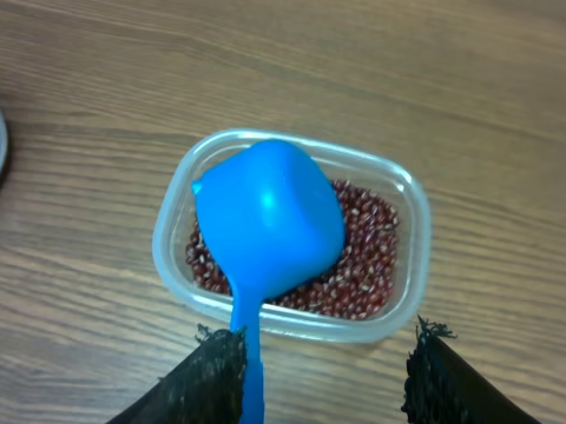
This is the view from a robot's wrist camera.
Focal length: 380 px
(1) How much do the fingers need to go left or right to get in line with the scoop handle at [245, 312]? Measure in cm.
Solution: 4.3 left
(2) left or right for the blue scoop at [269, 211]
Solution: left
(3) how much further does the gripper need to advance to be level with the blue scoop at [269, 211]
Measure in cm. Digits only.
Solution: 9.6
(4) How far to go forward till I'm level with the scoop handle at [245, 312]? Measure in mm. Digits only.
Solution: 78
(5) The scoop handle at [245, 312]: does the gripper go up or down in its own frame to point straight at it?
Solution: down
